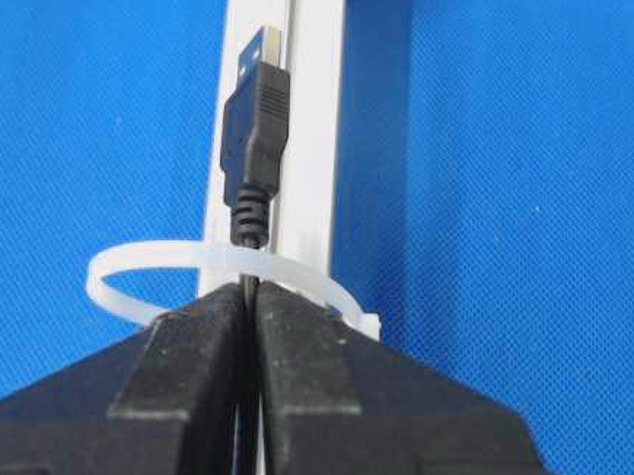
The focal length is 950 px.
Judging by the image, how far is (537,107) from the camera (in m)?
0.274

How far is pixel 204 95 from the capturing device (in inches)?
10.35

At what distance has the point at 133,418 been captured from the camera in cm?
9.5

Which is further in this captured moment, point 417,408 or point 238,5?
point 238,5

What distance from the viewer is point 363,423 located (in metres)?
0.095

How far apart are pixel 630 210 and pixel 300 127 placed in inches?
3.77

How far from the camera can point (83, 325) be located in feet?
0.762

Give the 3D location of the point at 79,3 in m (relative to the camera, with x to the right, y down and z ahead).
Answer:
(-0.068, -0.067, 0.270)

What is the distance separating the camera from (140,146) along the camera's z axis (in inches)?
10.01

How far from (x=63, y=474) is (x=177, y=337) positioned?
4.1 centimetres

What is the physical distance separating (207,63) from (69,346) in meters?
0.090

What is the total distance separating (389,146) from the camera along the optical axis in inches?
10.35

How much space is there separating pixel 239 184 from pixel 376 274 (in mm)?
101

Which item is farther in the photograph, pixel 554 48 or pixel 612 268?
pixel 554 48

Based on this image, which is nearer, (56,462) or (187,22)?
(56,462)

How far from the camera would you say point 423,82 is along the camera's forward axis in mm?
273

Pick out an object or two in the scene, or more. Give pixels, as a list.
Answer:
- wire (257, 143)

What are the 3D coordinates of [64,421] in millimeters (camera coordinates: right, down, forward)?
(-25, 19, 94)
